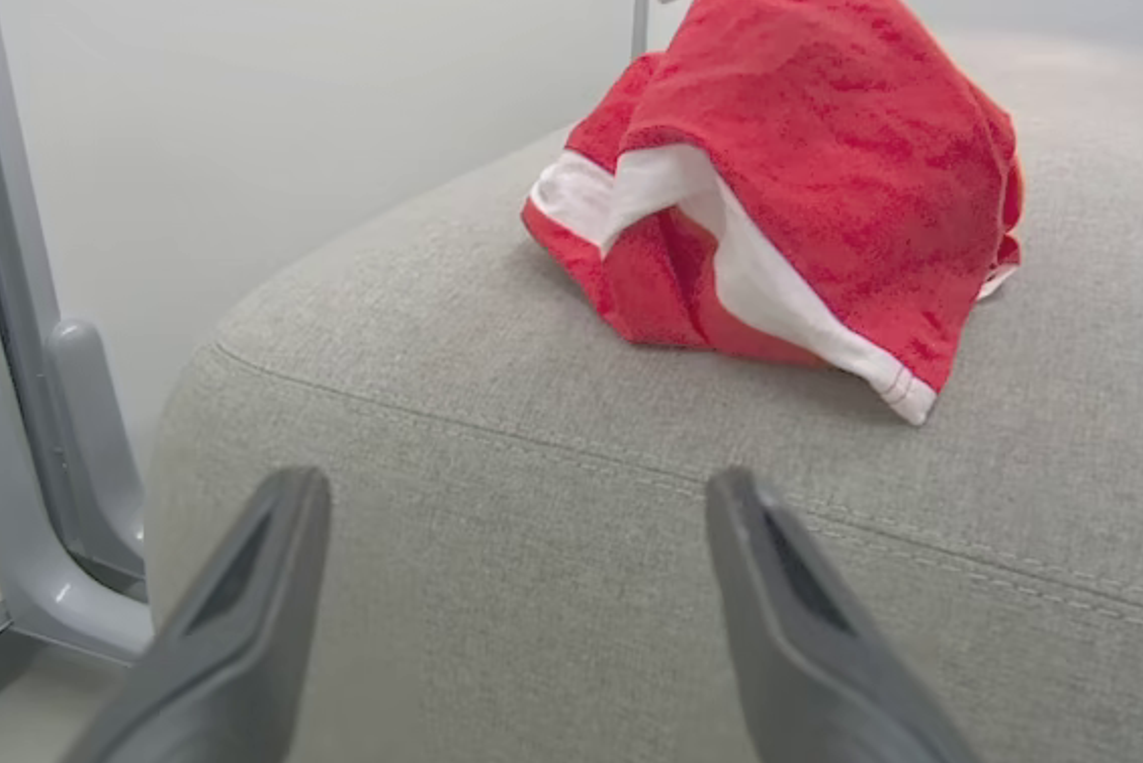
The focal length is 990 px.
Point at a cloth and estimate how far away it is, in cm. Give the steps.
Pixel: (777, 201)
Opposite edges: (679, 344), (951, 64)
Apparent span = √((951 − 679)² + (344 − 64)²) = 390 px
Actual span ≈ 12.5 cm
Depth = focal length × actual span ÷ apparent span = 990 × 12.5 ÷ 390 = 31.7 cm
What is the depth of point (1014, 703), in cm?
27.6
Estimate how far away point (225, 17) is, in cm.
72.5
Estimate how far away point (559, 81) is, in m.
1.26
